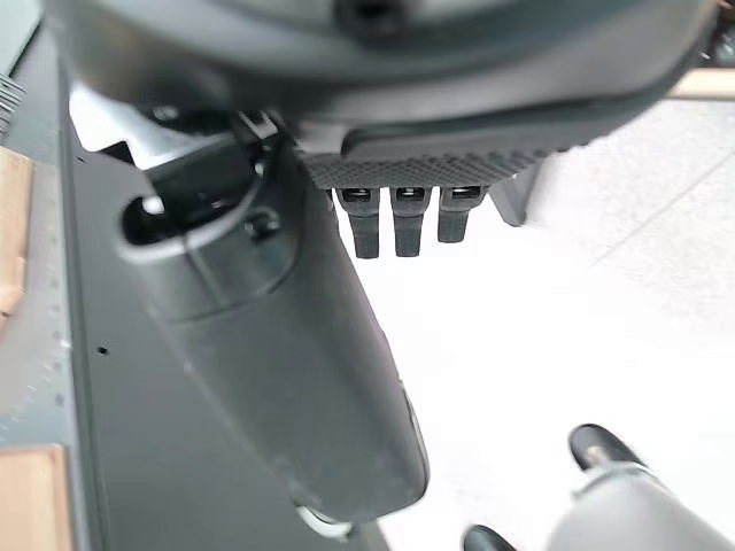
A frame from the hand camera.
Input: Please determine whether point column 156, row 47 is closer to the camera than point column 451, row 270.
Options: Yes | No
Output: Yes
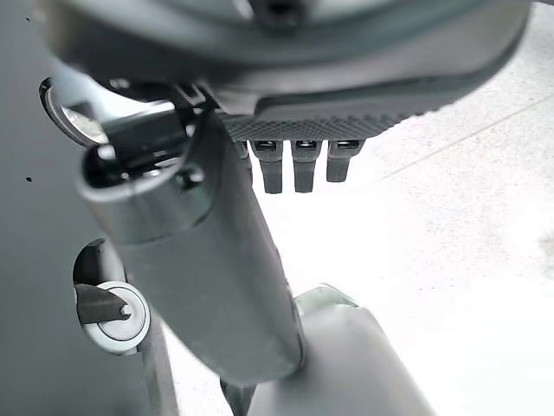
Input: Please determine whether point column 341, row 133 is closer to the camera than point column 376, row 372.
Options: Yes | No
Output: Yes
